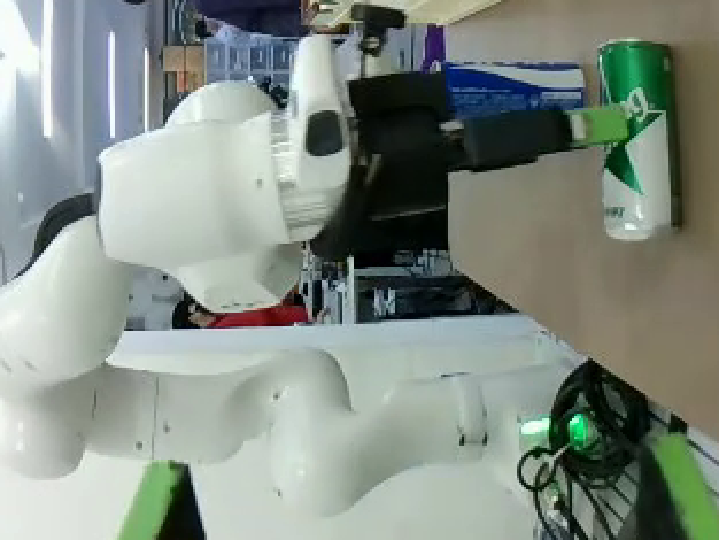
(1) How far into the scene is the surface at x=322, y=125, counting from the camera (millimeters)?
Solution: 452 mm, roughly.
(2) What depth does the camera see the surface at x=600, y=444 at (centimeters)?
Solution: It's 85.9 cm away.
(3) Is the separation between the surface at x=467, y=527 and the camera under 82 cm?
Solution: no
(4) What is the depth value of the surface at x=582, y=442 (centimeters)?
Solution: 87.5 cm.
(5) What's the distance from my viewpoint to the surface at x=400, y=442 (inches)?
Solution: 37.2 in or so.
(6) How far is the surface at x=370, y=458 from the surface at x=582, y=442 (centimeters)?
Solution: Straight line: 23.4 cm.
